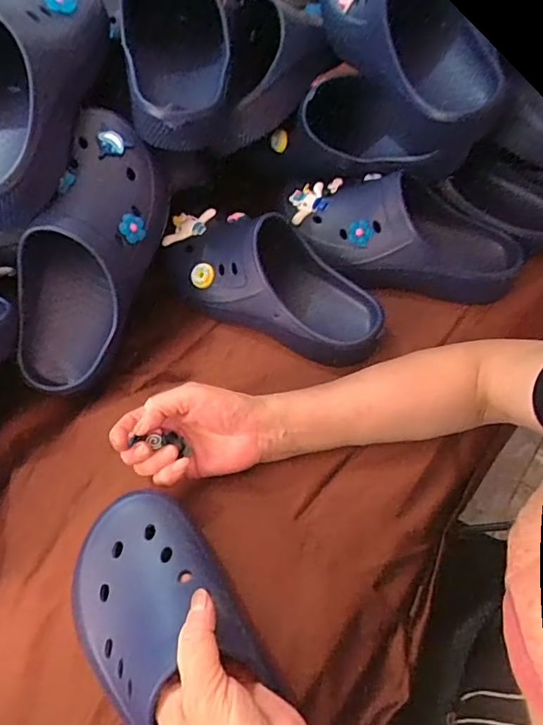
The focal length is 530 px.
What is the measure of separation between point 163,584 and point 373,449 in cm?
20.8

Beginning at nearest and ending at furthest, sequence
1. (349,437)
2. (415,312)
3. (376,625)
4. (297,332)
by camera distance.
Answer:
1. (376,625)
2. (349,437)
3. (297,332)
4. (415,312)

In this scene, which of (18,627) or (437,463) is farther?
(437,463)

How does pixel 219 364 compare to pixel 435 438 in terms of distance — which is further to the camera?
pixel 219 364

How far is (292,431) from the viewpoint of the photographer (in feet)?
1.421

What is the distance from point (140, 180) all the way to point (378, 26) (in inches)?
12.42

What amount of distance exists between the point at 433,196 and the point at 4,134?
1.373ft

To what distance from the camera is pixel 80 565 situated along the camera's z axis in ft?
1.276

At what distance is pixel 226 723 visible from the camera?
10.80 inches

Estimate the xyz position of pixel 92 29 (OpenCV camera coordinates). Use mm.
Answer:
(-168, -313, 498)

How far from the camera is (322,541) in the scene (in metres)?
0.426

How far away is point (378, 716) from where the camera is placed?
381 millimetres

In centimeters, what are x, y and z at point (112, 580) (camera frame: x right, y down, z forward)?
(-11.1, 15.2, 37.1)

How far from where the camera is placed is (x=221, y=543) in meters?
0.438

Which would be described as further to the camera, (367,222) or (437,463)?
(367,222)

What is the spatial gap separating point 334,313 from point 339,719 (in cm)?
33.8

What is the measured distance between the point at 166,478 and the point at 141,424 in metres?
0.047

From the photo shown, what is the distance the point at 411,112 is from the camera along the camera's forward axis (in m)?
0.540

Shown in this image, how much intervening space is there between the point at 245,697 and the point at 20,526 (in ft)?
0.844

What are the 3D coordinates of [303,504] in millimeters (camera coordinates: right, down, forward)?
(27, 118, 443)

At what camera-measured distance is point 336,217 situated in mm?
561

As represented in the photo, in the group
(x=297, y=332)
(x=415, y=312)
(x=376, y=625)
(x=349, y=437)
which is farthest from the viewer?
(x=415, y=312)

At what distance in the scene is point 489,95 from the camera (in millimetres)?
485
